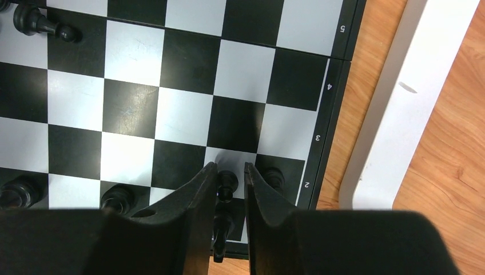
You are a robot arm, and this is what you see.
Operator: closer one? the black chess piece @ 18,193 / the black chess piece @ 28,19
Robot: The black chess piece @ 28,19.
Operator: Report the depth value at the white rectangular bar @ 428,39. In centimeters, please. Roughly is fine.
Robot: 14 cm.
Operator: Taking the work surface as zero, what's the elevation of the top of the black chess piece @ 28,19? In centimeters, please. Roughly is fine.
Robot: 3 cm.
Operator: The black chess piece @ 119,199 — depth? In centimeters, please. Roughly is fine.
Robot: 15 cm.
